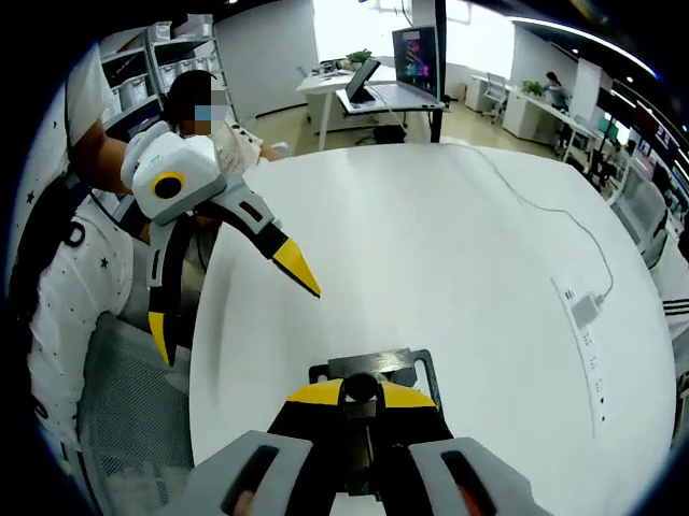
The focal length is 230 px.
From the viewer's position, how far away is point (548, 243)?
1.039 ft

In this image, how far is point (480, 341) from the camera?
24.2 cm

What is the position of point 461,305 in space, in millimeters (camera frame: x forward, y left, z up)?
(270, -137, -42)

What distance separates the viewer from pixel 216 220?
2.090 feet

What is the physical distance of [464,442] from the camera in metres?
0.05

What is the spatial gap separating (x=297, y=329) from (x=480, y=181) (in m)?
0.46

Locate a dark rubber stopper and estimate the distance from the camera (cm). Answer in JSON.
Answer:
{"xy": [361, 388], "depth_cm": 11.5}

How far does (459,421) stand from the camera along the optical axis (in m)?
0.19

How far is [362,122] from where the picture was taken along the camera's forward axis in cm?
232.0

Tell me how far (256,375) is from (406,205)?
34.6cm

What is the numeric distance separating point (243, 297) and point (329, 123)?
2.66 m

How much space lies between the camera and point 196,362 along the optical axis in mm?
244

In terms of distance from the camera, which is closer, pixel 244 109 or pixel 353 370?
pixel 353 370

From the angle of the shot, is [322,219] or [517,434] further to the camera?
[322,219]

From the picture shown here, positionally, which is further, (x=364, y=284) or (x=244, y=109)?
(x=244, y=109)

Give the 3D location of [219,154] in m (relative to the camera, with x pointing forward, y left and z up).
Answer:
(0.639, 0.492, 0.432)

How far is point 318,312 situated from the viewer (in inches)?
11.02

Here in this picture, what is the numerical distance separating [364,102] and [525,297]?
1.896 ft
